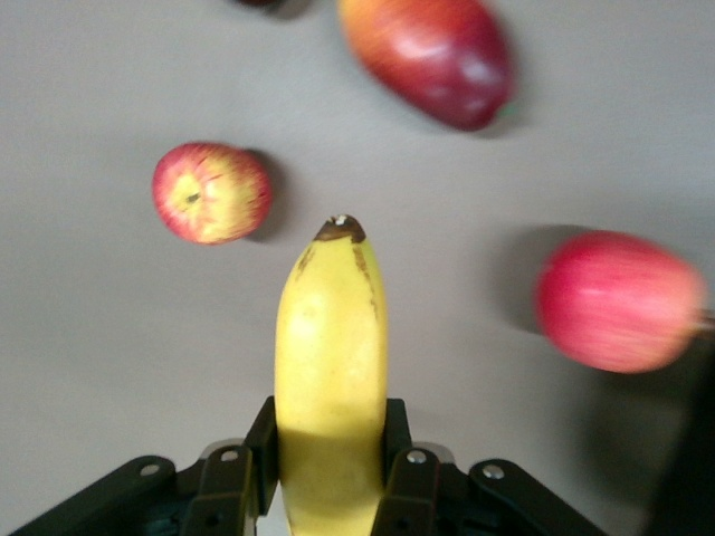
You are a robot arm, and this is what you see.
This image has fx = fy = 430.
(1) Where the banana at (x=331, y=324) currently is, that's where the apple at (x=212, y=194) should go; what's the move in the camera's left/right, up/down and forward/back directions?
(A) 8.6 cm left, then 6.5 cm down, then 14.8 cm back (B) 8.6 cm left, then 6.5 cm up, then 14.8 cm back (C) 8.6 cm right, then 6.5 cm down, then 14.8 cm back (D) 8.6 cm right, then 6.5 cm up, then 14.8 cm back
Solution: (C) 8.6 cm right, then 6.5 cm down, then 14.8 cm back
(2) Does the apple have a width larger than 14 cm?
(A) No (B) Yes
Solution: (A) No
